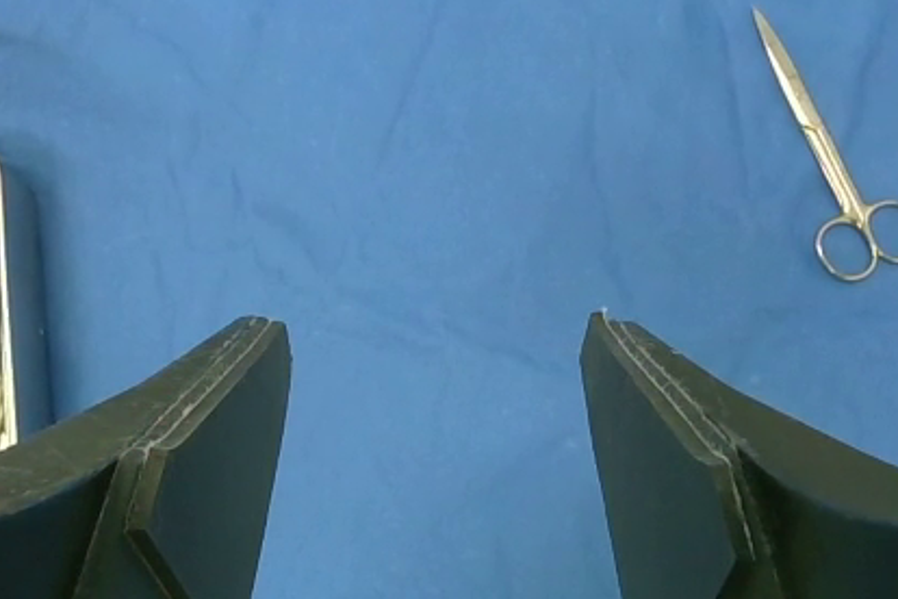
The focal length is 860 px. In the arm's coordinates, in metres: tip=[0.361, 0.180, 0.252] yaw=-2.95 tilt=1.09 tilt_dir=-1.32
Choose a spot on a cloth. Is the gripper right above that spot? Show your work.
Cloth: pixel (400, 29)
Where the gripper would land: (483, 379)
Error right in the image ≈ -0.040 m
Error up in the image ≈ 0.171 m
Image right, in the arm's axes = (cos(yaw), sin(yaw)) = (cos(-2.95), sin(-2.95)) = (-0.982, -0.190)
Image up, in the arm's axes = (-sin(yaw), cos(yaw)) = (0.190, -0.982)
Move = error right * image right + error up * image up = -0.040 * (-0.982, -0.190) + 0.171 * (0.190, -0.982) = (0.072, -0.160) m
Target = tip + move = (0.361, 0.180) + (0.072, -0.160) = (0.433, 0.020) m
Distance to move = sqrt(0.072^2 + (-0.160)^2) = 0.175 m
Lined up (within 0.02 m)? 0.175 >= 0.02, so no
